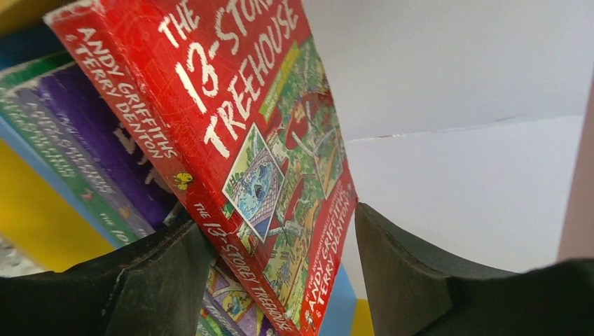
Which way should the wrist shift in the image, left or right, to go from hovering above the red book near (203,68) to hovering above the green book near (19,73)?
left

If the gripper was sweeping leftward in the camera view to line up with the purple Treehouse book near (83,113) and stopped now, which describes its error, stopped short or overshot?
stopped short

If the gripper moves left in the camera's view, relative to the purple Treehouse book near (83,113) is it heading toward it or away from it?
toward it

To keep a tool well away from the red book near (203,68), on which side of the green book near (19,73) should it wait, right or left in the image?
left

